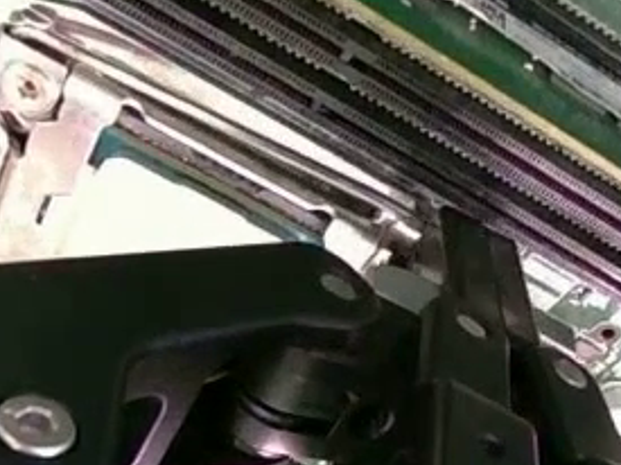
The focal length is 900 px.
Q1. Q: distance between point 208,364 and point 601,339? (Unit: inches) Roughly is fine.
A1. 4 inches

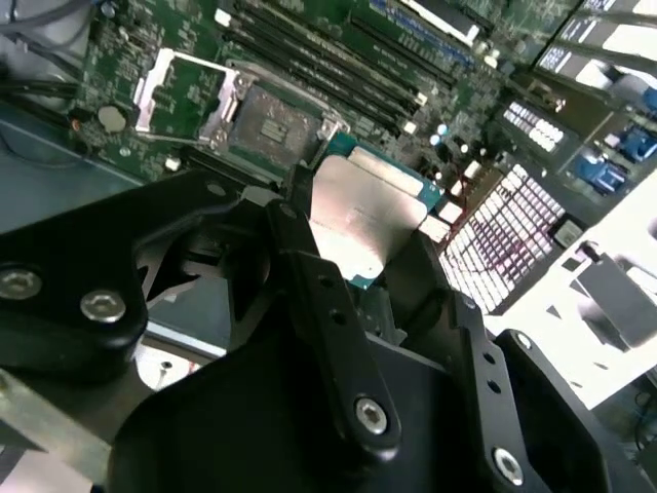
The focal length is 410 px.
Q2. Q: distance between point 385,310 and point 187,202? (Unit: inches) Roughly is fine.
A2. 10 inches

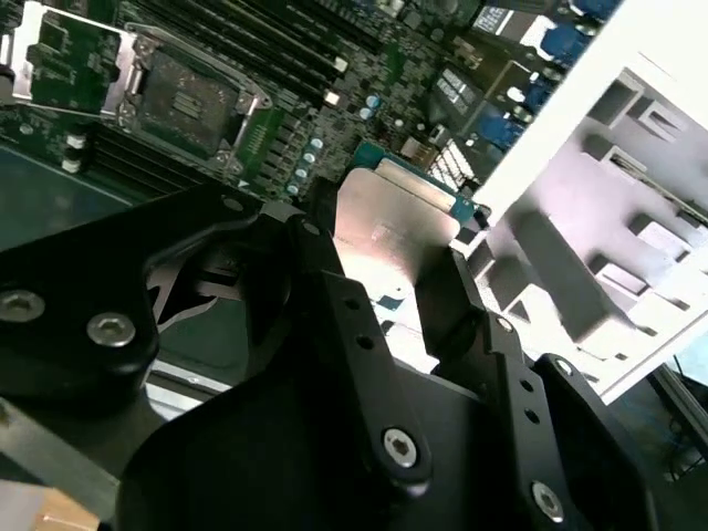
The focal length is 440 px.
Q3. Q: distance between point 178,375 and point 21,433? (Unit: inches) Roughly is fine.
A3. 8 inches

